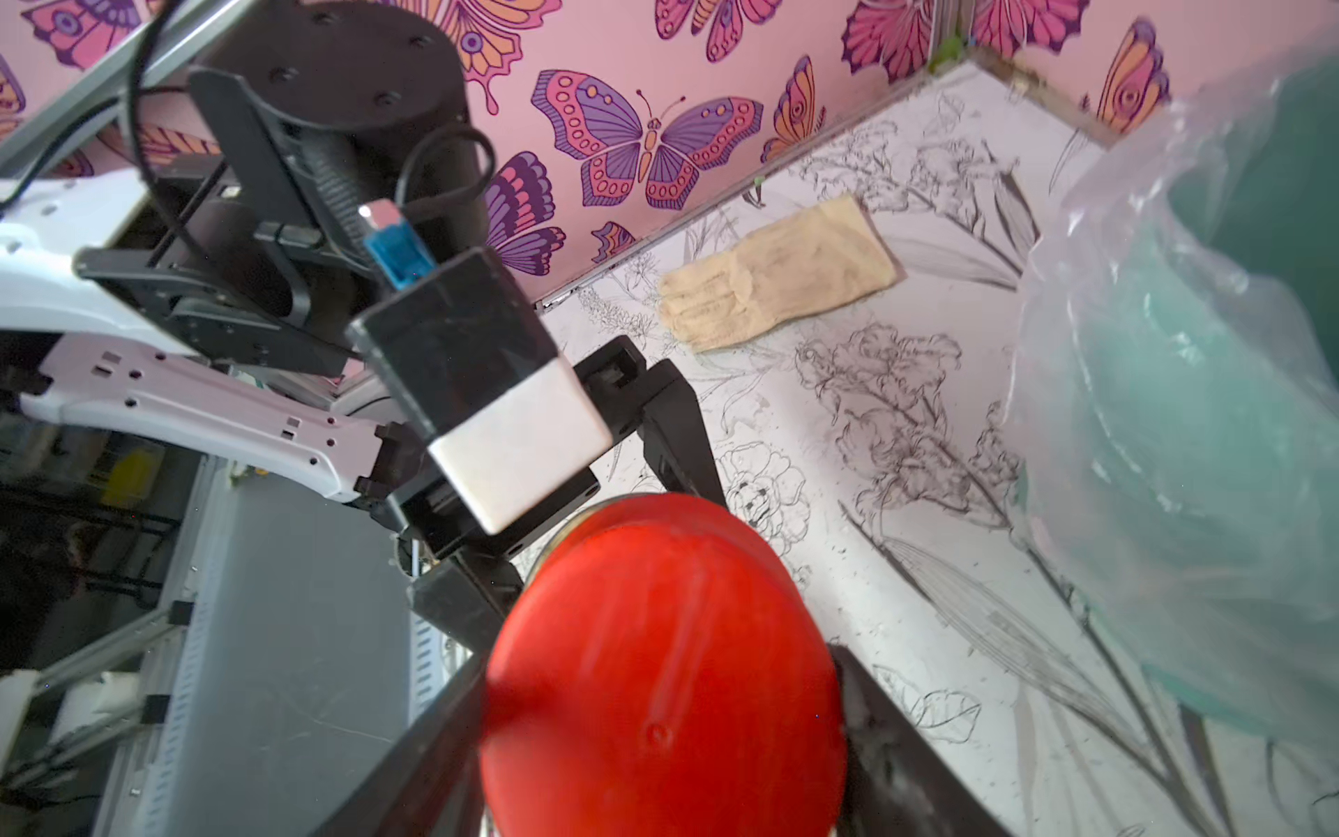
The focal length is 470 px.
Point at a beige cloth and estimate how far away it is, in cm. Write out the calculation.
Pixel: (811, 263)
Edges: (663, 321), (877, 236)
Size in pixels = √((877 - 663)² + (321 - 236)²) = 230 px
Physical size ≈ 24.6 cm
Distance = focal length · physical size / size in pixels = 470 · 24.6 / 230 = 50.3 cm
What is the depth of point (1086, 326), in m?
0.159
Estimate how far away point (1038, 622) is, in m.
0.325
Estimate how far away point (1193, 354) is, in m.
0.135
